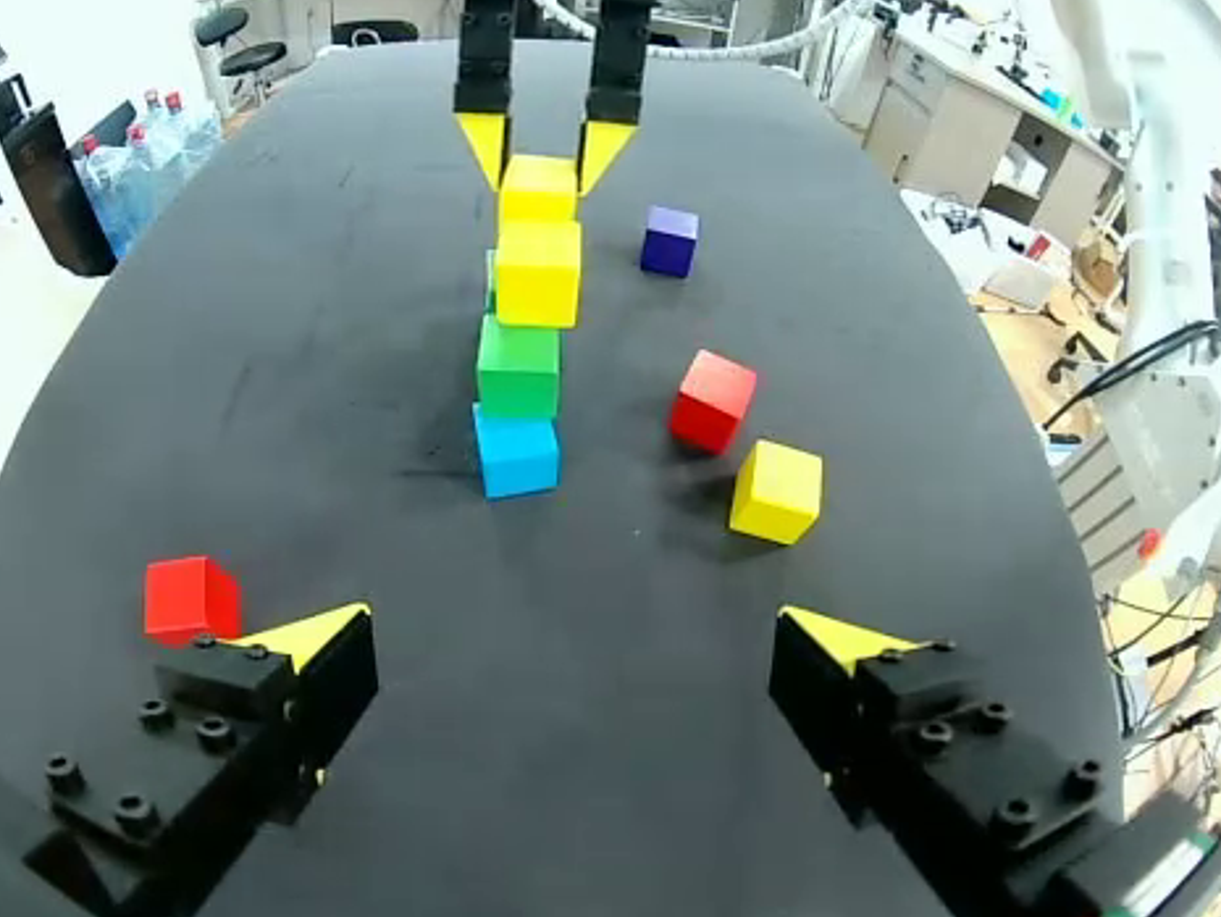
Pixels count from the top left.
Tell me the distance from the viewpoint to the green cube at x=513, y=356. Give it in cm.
roughly 20.4 cm
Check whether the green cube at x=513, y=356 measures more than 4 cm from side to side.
no
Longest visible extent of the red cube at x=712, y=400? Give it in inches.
roughly 1.7 in
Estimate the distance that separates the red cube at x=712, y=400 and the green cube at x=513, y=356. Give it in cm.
roughly 9.0 cm
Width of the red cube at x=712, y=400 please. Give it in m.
roughly 0.030 m
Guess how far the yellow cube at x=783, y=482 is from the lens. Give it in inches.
roughly 8.4 in
